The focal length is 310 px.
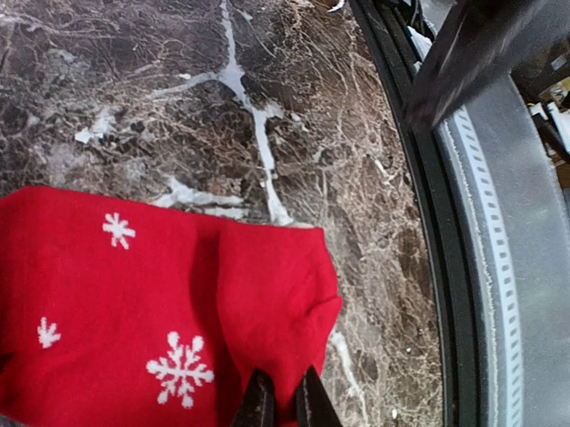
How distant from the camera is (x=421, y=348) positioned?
0.460ft

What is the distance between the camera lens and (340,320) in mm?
124

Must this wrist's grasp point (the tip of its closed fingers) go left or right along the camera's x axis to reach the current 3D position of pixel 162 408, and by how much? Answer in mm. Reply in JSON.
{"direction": "left", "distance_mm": 37}

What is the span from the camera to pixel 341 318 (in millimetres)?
124

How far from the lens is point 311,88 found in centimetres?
16.1

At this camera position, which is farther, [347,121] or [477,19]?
[347,121]

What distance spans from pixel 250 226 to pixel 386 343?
9.1 cm

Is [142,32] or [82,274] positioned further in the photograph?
[142,32]

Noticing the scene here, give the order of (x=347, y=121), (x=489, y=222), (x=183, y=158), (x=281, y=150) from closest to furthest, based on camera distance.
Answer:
(x=183, y=158), (x=281, y=150), (x=347, y=121), (x=489, y=222)

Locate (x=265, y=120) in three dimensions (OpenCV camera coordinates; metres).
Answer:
(-0.006, -0.044, 0.139)

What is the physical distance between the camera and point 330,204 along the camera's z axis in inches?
5.54

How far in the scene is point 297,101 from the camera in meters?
0.15

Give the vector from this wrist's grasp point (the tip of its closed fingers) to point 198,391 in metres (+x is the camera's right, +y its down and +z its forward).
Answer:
(-0.027, 0.004, -0.007)

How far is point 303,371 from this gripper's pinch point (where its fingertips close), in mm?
16

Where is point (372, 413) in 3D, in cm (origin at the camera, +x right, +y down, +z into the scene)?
(4.4, 9.2, 11.6)

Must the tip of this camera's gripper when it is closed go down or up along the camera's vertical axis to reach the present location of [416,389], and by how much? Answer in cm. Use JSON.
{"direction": "down", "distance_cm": 4.0}

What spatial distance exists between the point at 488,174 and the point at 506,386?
183mm

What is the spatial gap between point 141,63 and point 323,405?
147 millimetres

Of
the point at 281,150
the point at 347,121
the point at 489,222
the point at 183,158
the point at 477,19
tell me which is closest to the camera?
the point at 477,19

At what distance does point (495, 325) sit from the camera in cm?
17.2

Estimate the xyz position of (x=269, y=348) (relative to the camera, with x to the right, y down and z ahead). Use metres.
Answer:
(-0.002, 0.037, 0.080)

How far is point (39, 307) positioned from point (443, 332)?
0.19 metres

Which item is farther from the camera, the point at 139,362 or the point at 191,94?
the point at 191,94

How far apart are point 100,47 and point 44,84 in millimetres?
32

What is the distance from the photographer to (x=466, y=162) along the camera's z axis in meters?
0.21

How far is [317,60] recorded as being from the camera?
17.2 cm

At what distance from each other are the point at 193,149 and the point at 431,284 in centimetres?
14.4
